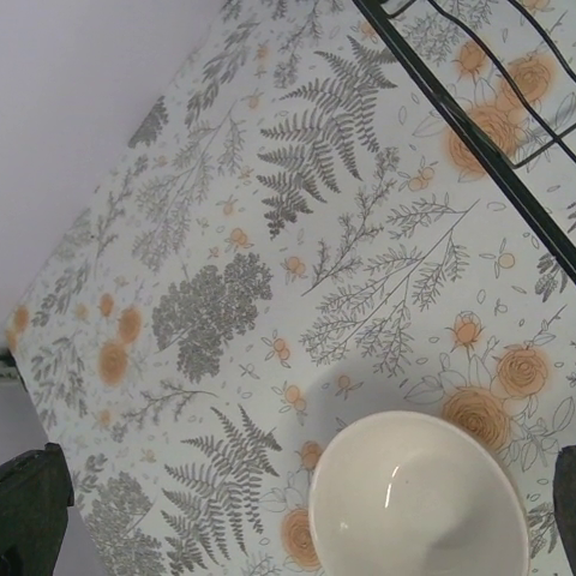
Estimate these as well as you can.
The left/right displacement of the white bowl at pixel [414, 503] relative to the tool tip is 6.6 cm right.
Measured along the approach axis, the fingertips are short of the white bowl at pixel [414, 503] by 15.7 cm.
